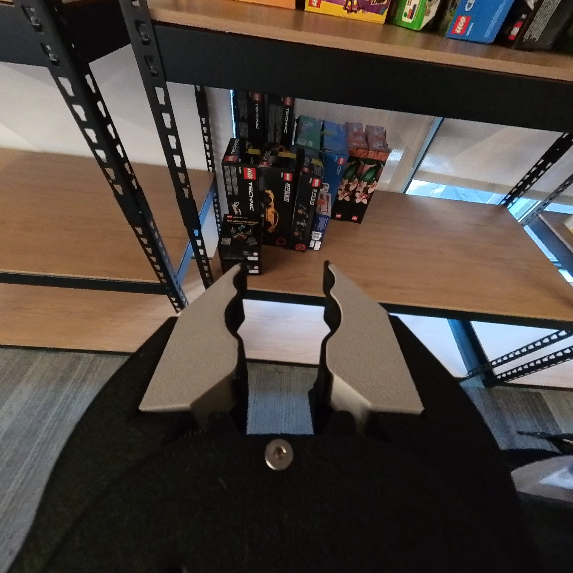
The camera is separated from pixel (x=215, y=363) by 0.07 metres.
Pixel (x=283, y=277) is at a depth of 0.73 metres.
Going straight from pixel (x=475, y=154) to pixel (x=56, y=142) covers 1.75 metres.
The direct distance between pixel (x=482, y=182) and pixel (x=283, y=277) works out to 1.09 metres.
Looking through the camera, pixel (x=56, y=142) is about 0.99 metres away.
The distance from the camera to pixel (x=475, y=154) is 1.02 metres.
